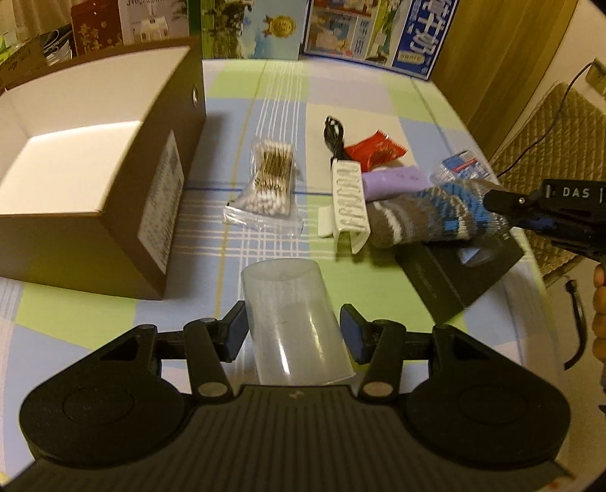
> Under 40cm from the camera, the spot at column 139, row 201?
Yes.
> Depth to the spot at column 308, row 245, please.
25.2cm.
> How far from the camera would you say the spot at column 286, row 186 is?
25.9cm.
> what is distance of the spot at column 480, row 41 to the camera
46.2cm.
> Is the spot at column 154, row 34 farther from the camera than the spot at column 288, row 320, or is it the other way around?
The spot at column 154, row 34.
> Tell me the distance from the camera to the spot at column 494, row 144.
76.9cm.
